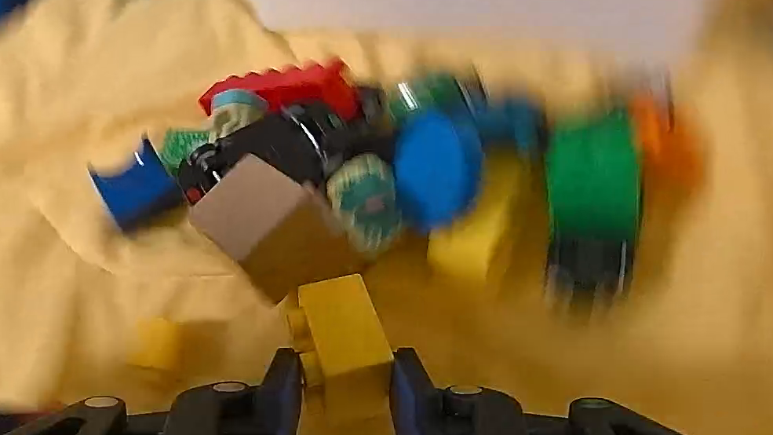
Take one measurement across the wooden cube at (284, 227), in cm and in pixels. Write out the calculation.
Actual size ≈ 3.0 cm
Edges: (243, 270), (315, 196)
Size in pixels = √((315 - 243)² + (270 - 196)²) = 103 px
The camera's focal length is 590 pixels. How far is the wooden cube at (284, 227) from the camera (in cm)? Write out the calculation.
Depth = focal length × actual size / size in pixels = 590 × 3.0 / 103 = 17.2 cm
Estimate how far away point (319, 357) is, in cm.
13.4
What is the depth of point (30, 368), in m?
0.21
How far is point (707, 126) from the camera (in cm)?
21.8
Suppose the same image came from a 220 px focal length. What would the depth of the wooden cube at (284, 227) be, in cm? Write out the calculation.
Depth = focal length × actual size / size in pixels = 220 × 3.0 / 103 = 6.4 cm
